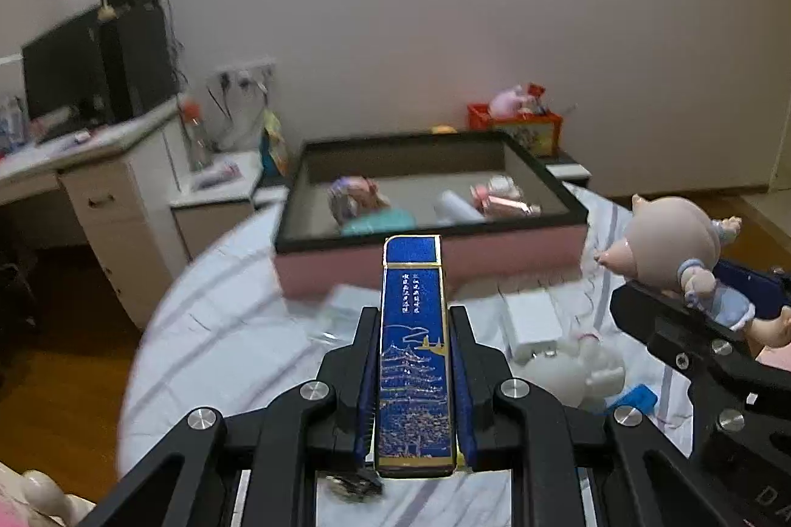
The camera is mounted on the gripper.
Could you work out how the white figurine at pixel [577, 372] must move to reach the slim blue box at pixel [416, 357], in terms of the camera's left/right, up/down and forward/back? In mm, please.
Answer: 96 millimeters left, 51 millimeters up, 92 millimeters back.
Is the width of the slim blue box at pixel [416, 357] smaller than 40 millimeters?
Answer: Yes.
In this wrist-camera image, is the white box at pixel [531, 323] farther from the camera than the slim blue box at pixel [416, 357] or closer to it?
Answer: Farther.
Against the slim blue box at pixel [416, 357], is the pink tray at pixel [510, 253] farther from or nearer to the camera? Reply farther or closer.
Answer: Farther.
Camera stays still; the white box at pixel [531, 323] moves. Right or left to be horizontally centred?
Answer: Left.
